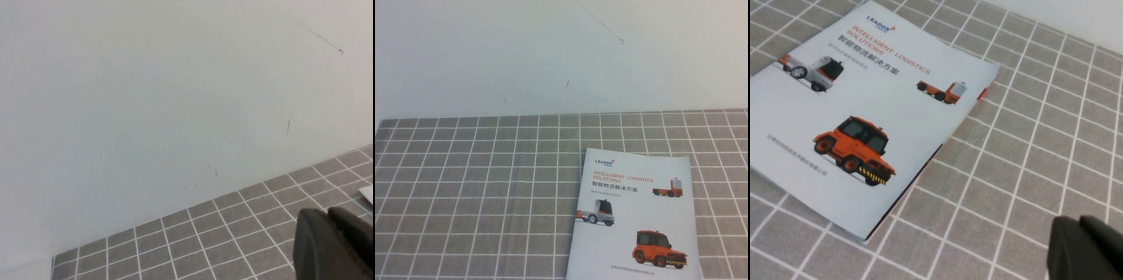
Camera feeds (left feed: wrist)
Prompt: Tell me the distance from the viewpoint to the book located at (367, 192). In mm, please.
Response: 559

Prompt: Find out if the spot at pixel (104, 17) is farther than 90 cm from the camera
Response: no

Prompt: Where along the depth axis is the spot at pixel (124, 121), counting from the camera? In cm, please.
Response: 52.8

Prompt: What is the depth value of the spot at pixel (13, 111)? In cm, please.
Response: 47.8

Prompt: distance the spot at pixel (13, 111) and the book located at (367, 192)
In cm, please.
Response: 53.7

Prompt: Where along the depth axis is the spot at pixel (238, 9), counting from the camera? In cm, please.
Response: 50.3

